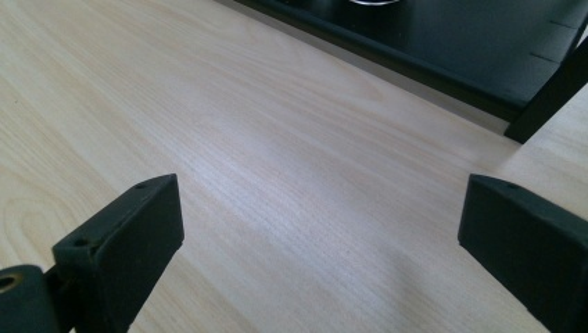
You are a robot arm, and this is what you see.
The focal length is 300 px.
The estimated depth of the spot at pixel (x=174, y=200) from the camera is 8.8 centimetres.
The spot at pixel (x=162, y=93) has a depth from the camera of 18.2 centimetres.
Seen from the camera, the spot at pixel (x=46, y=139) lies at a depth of 16.6 centimetres.
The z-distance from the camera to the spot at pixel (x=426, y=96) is 17.4 centimetres.
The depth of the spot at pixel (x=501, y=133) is 15.8 centimetres.
